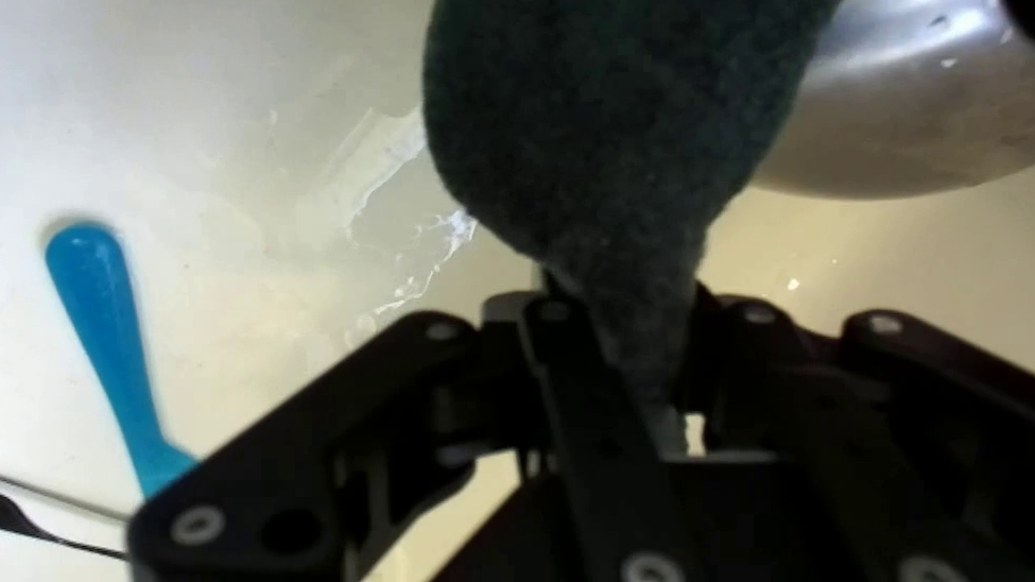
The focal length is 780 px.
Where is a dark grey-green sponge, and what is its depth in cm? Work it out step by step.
Pixel: (620, 49)
Opposite edges: (426, 52), (738, 191)
Size in the image = √((738 - 426)² + (191 - 52)²) = 342 px
Real size ≈ 5.9 cm
Distance = focal length · real size / size in the image = 780 · 5.9 / 342 = 13.5 cm
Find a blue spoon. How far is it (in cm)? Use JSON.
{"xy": [87, 264], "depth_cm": 24.8}
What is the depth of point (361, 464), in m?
0.096
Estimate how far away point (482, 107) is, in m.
0.136
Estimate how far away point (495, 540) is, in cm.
8.4
